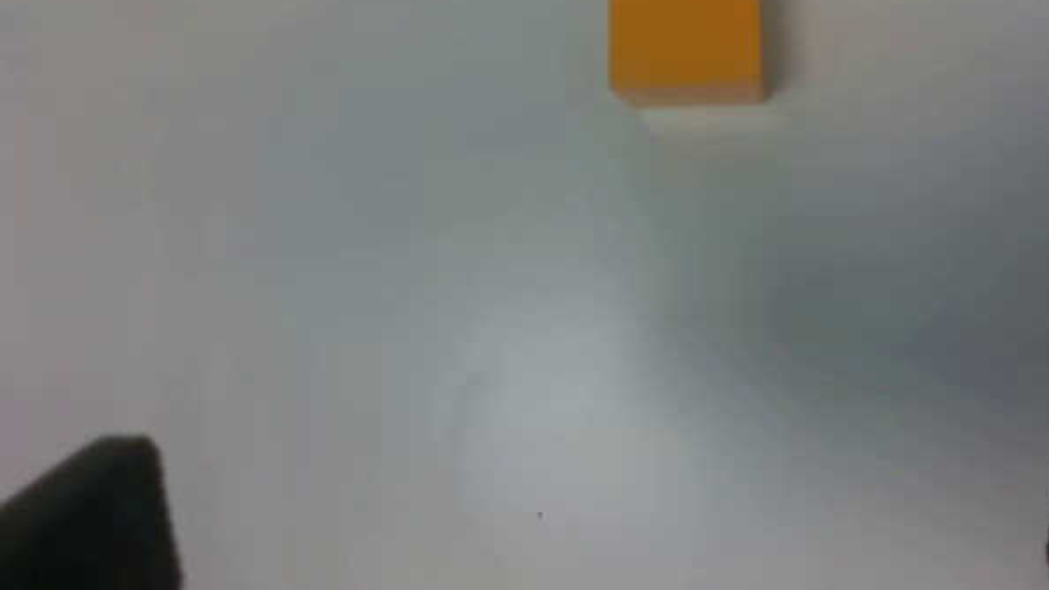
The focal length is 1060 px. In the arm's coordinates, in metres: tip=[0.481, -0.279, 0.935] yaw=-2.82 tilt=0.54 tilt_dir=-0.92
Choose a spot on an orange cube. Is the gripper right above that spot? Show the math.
Orange cube: at (684, 6)
Going straight down, the gripper lands at: (706, 390)
Gap right in the picture ≈ -0.002 m
Gap up in the picture ≈ 0.105 m
Picture right, in the arm's axes = (cos(yaw), sin(yaw)) = (cos(-2.82), sin(-2.82)) = (-0.949, -0.316)
Picture up, in the arm's axes = (-sin(yaw), cos(yaw)) = (0.316, -0.949)
Move = gap right × picture right + gap up × picture up = -0.002 × (-0.949, -0.316) + 0.105 × (0.316, -0.949) = (0.035, -0.099) m
New position = tip + move = (0.481, -0.279) + (0.035, -0.099) = (0.516, -0.378) m
Distance to move = √(0.035² + (-0.099)²) = 0.105 m
Lined up (within 0.02 m)? 0.105 ≥ 0.02, so no
